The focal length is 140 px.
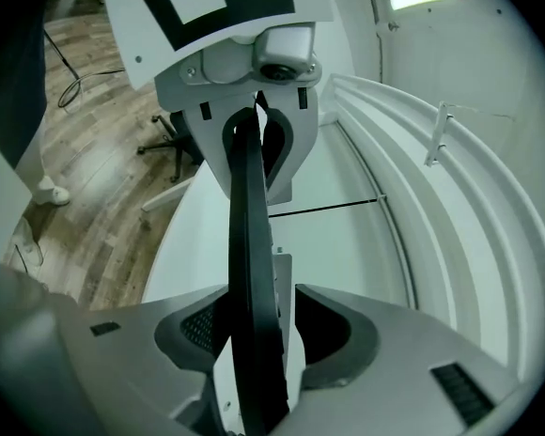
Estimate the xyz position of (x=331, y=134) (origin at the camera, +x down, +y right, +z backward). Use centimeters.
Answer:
(-138.2, 99.5, -208.7)

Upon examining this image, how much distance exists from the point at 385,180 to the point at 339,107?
1971 millimetres

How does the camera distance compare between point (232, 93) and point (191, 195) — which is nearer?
point (232, 93)

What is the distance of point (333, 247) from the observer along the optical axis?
1.124 meters

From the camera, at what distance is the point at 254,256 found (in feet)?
0.281

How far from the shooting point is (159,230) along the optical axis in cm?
98.9

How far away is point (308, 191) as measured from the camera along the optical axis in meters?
1.560

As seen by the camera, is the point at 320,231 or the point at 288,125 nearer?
the point at 288,125

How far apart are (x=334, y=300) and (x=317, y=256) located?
113.7cm

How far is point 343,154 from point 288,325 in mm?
1981

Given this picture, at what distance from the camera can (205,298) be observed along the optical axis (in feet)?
0.256

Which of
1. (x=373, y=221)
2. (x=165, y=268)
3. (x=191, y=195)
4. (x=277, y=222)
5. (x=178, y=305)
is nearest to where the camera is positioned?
(x=178, y=305)

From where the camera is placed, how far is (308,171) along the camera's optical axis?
1.738 meters

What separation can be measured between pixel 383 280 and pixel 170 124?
2.184 m

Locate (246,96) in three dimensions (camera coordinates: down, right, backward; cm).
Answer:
(-9.4, -1.9, -8.8)

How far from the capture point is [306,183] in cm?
163.3

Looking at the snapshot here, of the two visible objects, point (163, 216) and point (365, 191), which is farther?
point (365, 191)

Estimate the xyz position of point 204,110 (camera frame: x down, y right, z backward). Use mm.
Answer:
(-84, -52, -87)

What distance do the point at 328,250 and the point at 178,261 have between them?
106.4cm

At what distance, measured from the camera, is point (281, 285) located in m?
0.785

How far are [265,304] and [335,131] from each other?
109.45 inches

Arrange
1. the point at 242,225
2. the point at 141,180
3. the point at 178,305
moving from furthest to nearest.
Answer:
the point at 141,180 → the point at 242,225 → the point at 178,305

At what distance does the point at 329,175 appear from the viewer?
1.597 m
